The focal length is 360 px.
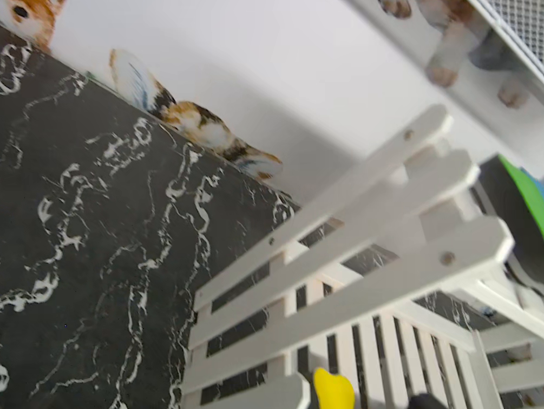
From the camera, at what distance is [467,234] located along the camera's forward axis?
0.171 metres

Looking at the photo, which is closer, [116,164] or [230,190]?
[116,164]

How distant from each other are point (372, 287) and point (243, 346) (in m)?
0.126

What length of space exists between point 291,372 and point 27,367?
207 millimetres

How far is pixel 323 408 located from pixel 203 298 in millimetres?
176

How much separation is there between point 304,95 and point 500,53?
0.733ft

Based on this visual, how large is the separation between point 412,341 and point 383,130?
0.885ft

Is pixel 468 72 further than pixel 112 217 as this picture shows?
Yes

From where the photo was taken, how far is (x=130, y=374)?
0.314 metres

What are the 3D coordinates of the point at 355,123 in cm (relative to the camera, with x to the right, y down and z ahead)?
(11.3, -10.5, 52.0)

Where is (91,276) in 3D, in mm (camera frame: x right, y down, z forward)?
(-175, 64, 333)

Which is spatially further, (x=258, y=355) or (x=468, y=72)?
(x=468, y=72)

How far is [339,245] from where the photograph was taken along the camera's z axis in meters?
0.238

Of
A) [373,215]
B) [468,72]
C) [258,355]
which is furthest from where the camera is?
[468,72]

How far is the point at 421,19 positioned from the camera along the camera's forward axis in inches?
16.50

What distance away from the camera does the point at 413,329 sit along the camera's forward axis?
15.62 inches

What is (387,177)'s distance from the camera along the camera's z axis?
0.240 m

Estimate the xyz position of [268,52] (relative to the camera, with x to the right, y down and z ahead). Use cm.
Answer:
(-0.7, -17.4, 45.0)

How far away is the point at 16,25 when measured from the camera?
43.3cm

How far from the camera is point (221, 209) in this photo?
0.483m

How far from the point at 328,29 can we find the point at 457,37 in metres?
0.143

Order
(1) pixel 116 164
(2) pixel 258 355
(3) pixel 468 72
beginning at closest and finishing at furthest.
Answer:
1. (2) pixel 258 355
2. (1) pixel 116 164
3. (3) pixel 468 72

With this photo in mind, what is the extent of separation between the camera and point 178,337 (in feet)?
1.178
